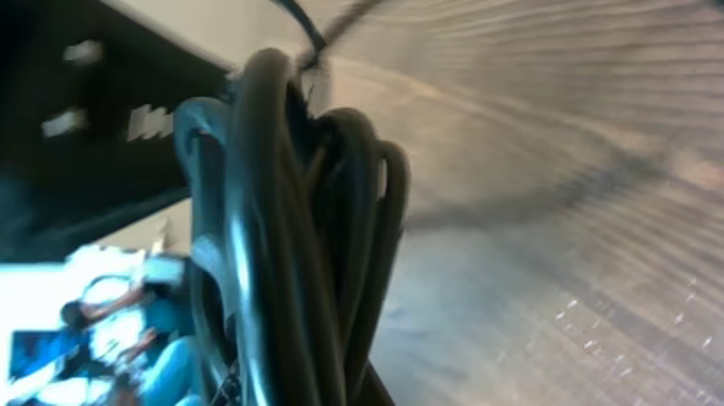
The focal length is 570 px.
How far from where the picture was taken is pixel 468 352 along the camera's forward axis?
351mm

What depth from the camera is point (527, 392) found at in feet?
1.000

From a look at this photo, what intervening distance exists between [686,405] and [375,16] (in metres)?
0.389

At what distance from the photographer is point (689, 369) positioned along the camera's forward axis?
0.229 metres

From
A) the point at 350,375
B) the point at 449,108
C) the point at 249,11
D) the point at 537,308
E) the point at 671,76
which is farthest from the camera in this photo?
the point at 249,11

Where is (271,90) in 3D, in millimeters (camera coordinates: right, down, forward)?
(-13, -17, 83)

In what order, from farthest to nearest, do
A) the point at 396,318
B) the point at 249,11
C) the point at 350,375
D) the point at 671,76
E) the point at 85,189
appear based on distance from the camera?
the point at 249,11
the point at 396,318
the point at 671,76
the point at 85,189
the point at 350,375

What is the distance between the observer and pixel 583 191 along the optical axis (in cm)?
28.0

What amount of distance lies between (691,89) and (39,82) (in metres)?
0.234

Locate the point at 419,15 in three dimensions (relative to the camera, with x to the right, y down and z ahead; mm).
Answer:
(44, -146, 439)

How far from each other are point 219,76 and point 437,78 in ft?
0.874

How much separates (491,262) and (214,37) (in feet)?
2.180

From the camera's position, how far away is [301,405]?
0.066m

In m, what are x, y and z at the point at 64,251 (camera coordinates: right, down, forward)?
(-0.089, 0.014, 0.166)

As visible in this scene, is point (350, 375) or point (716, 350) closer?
point (350, 375)

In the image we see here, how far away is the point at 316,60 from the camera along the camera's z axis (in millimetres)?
643

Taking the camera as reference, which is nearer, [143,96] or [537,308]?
[143,96]

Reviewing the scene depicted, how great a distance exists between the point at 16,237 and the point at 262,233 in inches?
4.63

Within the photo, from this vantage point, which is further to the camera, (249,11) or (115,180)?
(249,11)

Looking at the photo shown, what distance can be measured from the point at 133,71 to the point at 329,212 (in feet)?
0.301

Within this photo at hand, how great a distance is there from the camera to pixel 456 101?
1.258 feet

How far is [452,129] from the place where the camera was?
0.385 m

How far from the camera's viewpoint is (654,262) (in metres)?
0.244
